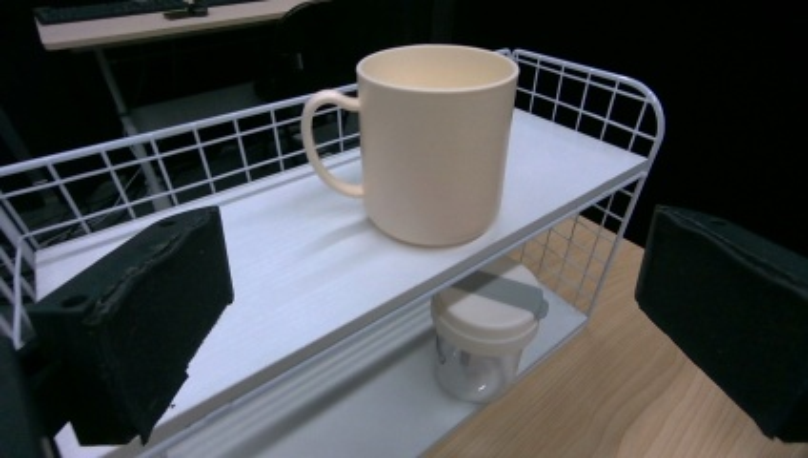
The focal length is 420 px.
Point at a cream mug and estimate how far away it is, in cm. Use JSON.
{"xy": [433, 144], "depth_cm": 19.5}
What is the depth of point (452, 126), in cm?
19.0
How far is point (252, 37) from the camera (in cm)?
192.2
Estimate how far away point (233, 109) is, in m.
1.826
